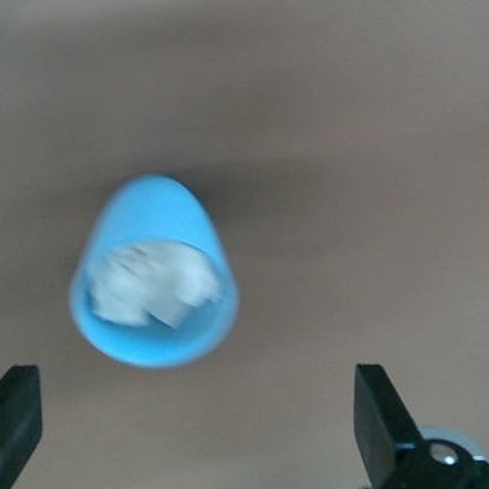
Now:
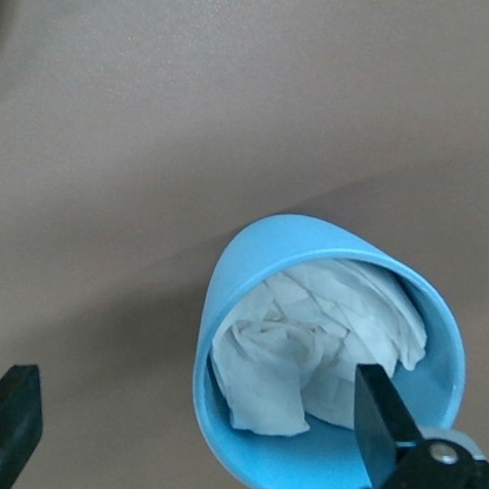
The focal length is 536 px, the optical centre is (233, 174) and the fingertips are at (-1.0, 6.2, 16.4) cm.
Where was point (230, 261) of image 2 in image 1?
[110, 218]
